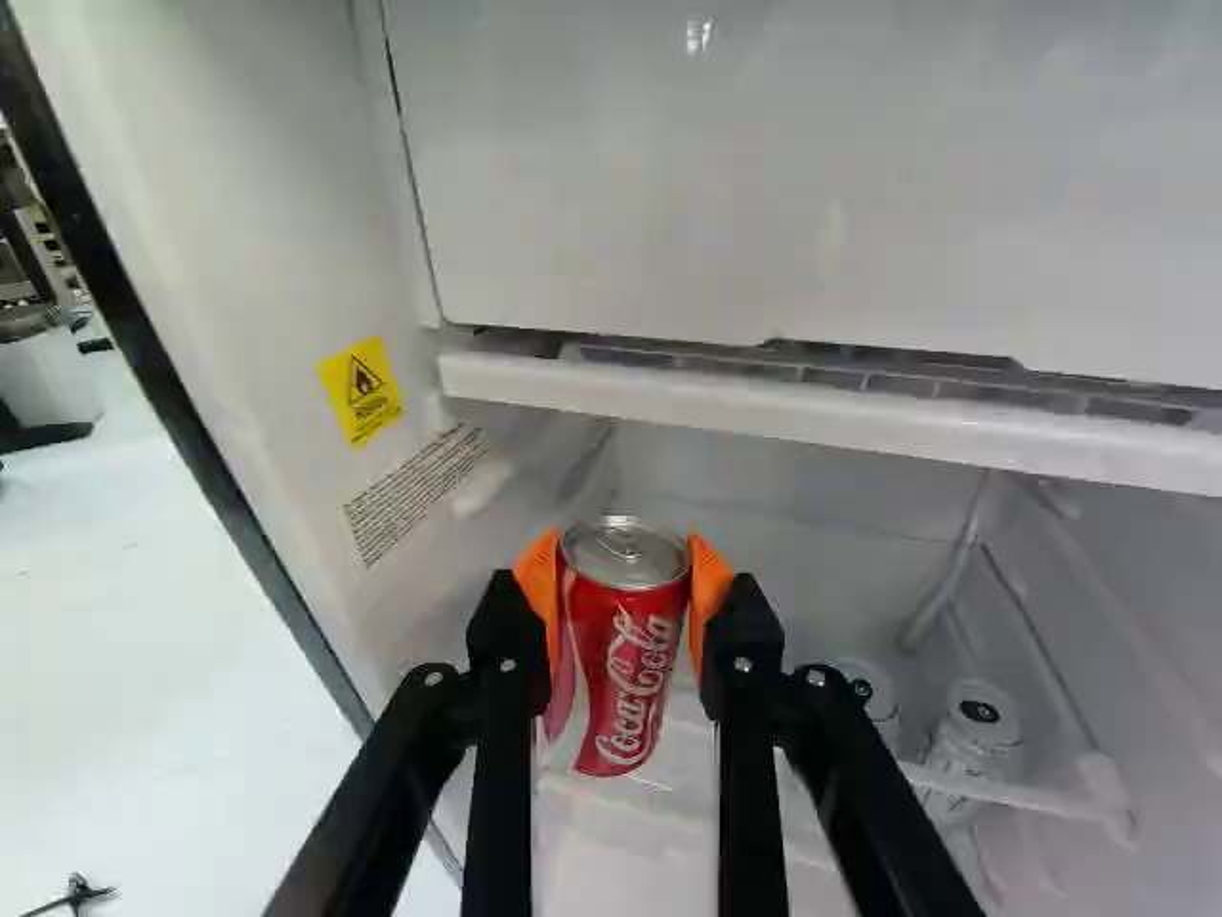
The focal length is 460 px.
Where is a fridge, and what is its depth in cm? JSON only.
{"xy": [829, 287], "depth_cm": 14.1}
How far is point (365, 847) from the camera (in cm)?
8.4
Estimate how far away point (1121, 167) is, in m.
0.110
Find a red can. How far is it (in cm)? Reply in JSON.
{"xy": [625, 583], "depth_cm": 16.8}
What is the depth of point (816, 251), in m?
0.136
